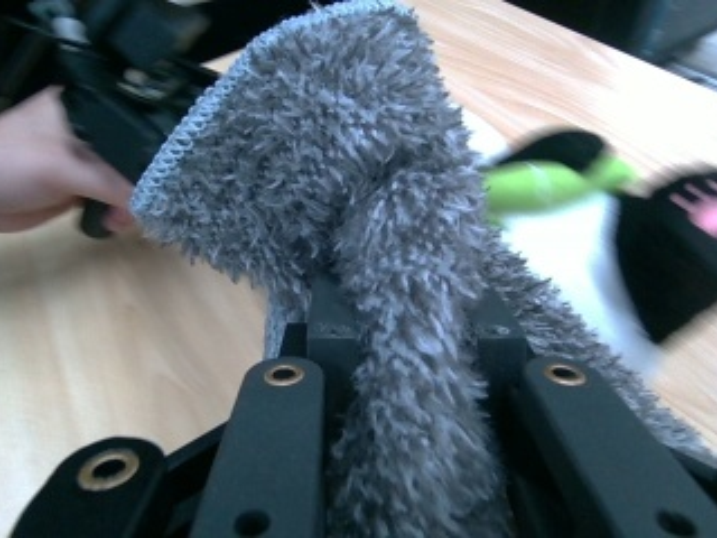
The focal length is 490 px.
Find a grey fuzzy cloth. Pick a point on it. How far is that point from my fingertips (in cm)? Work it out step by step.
Where the fingertips would meet: pixel (393, 306), depth ≈ 11.2 cm
Grey fuzzy cloth: pixel (312, 178), depth ≈ 9.5 cm
Forward = object depth − fingertip depth = 9.5 − 11.2 = -1.7 cm
Right of the fingertips ≈ -1.7 cm
Down from the fingertips ≈ -2.6 cm
Distance = √(forward² + right² + down²) = √((-1.7)² + (-1.7)² + (-2.6)²) = 3.5 cm
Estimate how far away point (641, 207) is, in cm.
16.7
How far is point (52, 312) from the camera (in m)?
0.309
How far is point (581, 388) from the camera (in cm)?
6.9
